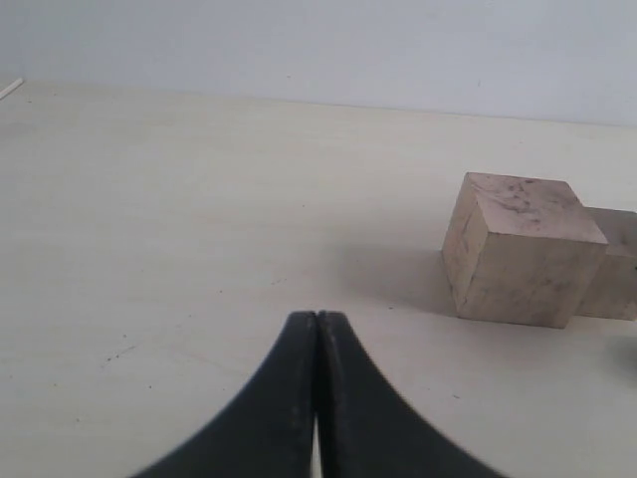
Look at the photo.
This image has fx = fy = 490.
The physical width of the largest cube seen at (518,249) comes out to 11.3 cm.
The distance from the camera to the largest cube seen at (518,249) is 31.6 cm.
